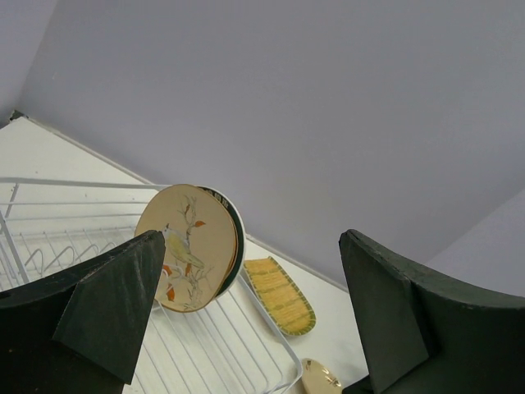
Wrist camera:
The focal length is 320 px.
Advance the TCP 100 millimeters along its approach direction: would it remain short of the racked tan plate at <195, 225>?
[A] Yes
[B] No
A

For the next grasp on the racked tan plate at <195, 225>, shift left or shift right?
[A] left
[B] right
A

